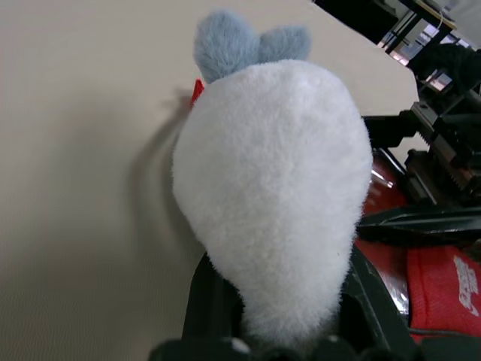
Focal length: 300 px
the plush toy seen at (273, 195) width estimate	4.5 cm
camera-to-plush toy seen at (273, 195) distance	5.7 cm
